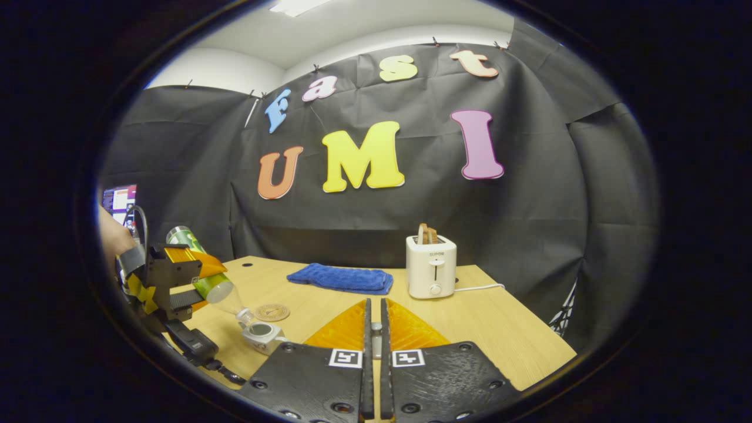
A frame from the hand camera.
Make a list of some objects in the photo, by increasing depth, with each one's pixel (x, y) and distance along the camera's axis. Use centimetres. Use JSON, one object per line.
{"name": "round wooden coaster", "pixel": [271, 312], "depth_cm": 34.8}
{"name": "white toaster", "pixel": [431, 268], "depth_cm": 42.6}
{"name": "purple letter", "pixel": [482, 163], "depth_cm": 54.4}
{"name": "blue towel", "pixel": [374, 282], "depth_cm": 54.4}
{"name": "yellow letter", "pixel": [377, 149], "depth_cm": 69.9}
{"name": "orange letter", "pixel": [265, 189], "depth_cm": 87.6}
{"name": "blue letter", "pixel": [274, 111], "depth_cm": 92.8}

